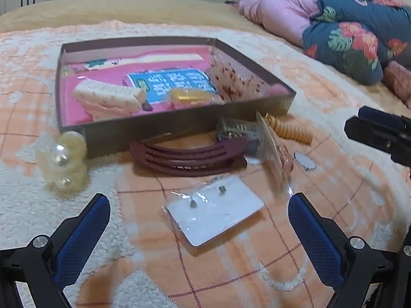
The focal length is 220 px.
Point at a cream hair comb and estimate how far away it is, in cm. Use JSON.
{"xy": [108, 94], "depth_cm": 19.7}
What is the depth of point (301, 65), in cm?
53.7
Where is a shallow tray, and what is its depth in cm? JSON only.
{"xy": [162, 122], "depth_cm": 19.8}
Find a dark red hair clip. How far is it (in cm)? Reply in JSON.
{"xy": [187, 155], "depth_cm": 19.8}
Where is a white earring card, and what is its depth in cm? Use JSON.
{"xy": [216, 215], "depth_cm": 14.7}
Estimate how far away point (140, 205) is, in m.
0.151
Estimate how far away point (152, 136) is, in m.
0.204
